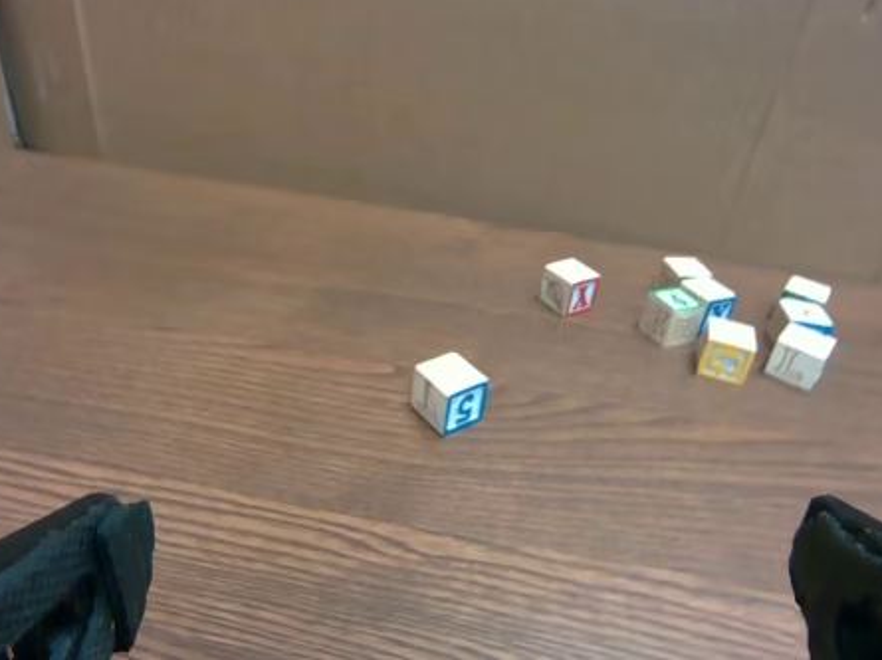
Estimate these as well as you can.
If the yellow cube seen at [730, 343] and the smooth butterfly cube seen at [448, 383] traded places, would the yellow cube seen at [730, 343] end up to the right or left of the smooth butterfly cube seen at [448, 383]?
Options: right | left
left
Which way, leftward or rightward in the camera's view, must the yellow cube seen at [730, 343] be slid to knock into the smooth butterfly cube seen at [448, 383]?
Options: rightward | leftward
leftward
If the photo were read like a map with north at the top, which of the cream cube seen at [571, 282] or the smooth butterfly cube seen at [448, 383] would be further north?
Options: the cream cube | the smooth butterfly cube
the cream cube
